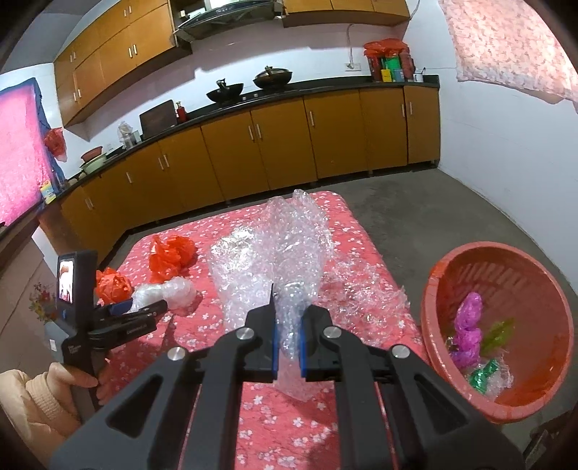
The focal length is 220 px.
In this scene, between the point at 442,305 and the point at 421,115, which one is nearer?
the point at 442,305

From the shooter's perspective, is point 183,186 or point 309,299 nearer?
point 309,299

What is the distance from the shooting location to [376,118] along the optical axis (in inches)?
54.53

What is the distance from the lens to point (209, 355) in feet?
0.213

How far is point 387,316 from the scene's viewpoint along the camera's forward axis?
0.216 m

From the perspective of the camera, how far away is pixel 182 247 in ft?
1.186

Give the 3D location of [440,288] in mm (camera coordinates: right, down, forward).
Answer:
(203, 71, 240)

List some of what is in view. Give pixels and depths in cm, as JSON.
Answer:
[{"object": "red plastic basket", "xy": [444, 289], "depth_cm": 25.3}]

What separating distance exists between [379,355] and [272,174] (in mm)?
1639

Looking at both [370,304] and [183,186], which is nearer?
[370,304]

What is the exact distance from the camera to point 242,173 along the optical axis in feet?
5.248

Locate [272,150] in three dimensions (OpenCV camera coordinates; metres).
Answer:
(-0.113, -0.608, 1.516)

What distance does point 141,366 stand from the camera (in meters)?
0.209

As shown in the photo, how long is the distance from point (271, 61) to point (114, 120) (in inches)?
70.79

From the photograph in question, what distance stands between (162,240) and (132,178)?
155.0 cm

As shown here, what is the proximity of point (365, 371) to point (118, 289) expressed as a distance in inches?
15.68

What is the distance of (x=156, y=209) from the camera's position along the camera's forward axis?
5.607 feet

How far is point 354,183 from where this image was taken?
1.636 m
